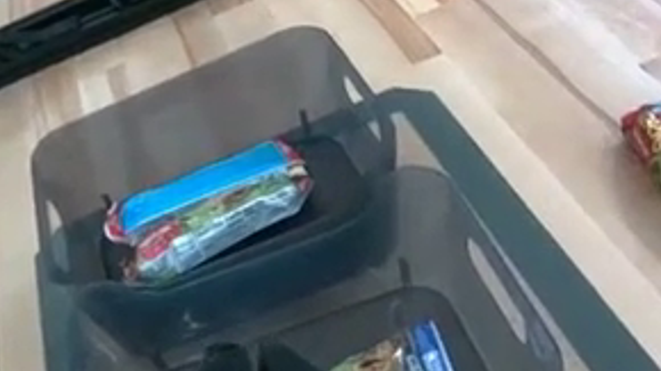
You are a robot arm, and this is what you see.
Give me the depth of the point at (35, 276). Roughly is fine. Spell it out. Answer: nineteen inches
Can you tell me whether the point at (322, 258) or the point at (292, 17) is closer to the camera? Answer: the point at (322, 258)
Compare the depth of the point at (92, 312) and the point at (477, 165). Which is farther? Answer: the point at (477, 165)
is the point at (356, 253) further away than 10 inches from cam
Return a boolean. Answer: true
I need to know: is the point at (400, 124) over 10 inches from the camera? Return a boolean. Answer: true
